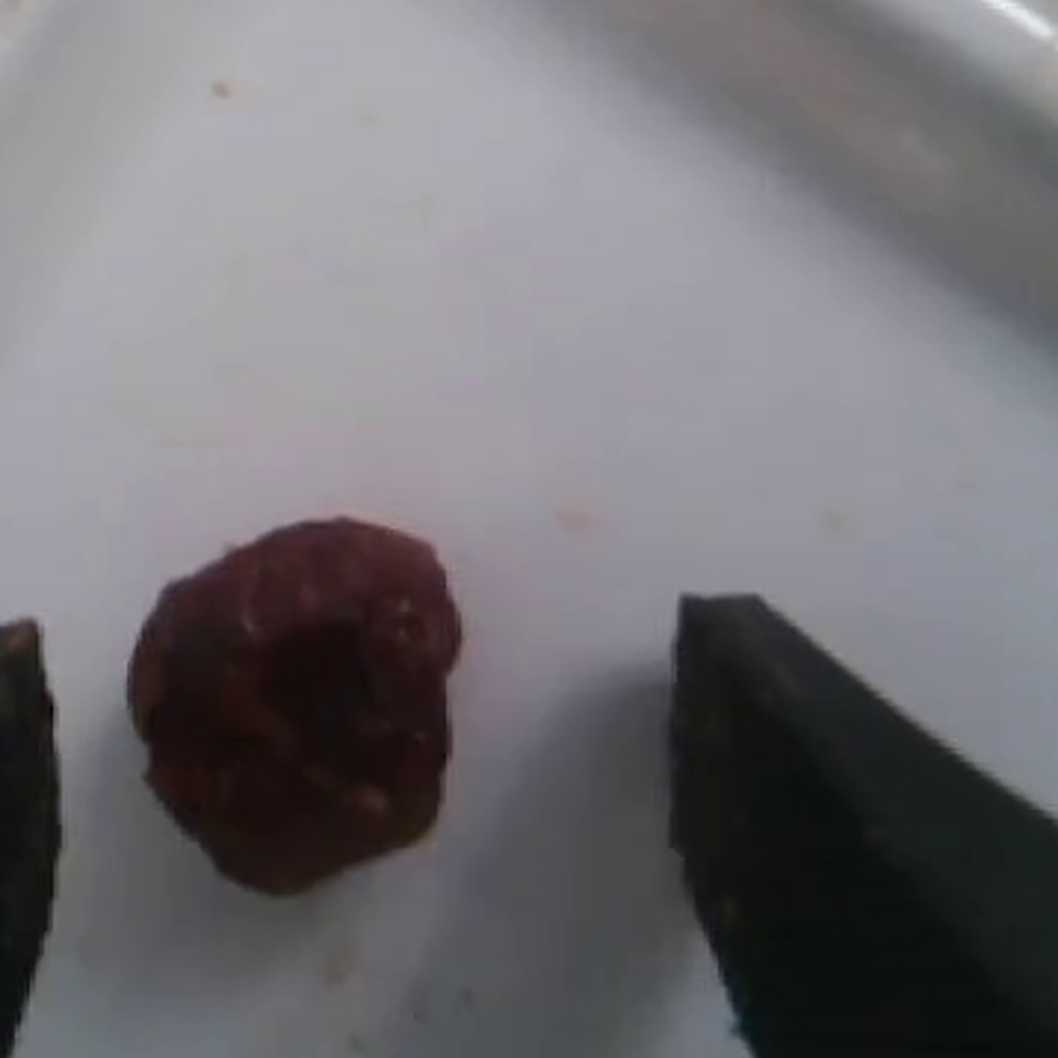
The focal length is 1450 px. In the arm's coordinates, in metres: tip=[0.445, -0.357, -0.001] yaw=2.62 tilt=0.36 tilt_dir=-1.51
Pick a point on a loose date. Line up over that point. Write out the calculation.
Loose date: pixel (294, 704)
Where the gripper would land: (358, 721)
Error right in the picture ≈ -0.004 m
Error up in the picture ≈ 0.002 m
Picture right, in the arm's axes = (cos(yaw), sin(yaw)) = (cos(2.62), sin(2.62)) = (-0.867, 0.498)
Picture up, in the arm's axes = (-sin(yaw), cos(yaw)) = (-0.498, -0.867)
Move = error right × picture right + error up × picture up = -0.004 × (-0.867, 0.498) + 0.002 × (-0.498, -0.867) = (0.002, -0.004) m
Goal = tip + move = (0.445, -0.357) + (0.002, -0.004) = (0.447, -0.361) m
Distance to move = √(0.002² + (-0.004)²) = 0.004 m
Lined up before moving (within 0.02 m)? 0.004 < 0.02, so yes
